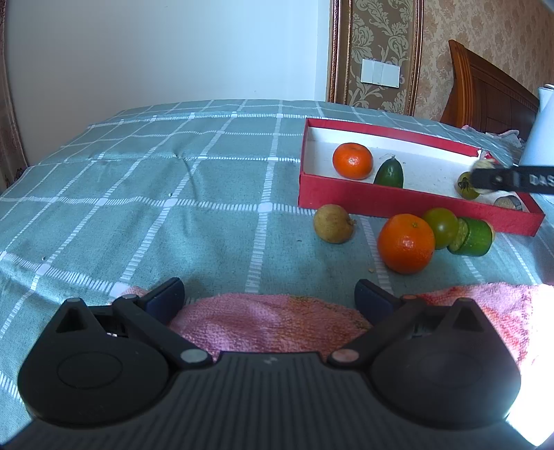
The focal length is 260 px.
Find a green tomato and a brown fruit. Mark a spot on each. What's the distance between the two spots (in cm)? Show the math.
Green tomato: at (441, 219), depth ≈ 17.3 cm
Brown fruit: at (333, 225), depth ≈ 18.0 cm
Offset across the image ≈ 9.2 cm
Depth offset = 18.0 - 17.3 = 0.7 cm
Distance = √(offset across the image² + depth offset²) = √(9.2² + 0.7²) = 9.2 cm
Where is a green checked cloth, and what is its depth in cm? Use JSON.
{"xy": [189, 191], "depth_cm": 24.9}
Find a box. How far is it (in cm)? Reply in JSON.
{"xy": [433, 163], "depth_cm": 32.4}
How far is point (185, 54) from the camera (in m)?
0.70
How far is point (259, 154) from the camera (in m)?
0.32
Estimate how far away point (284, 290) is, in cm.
15.7
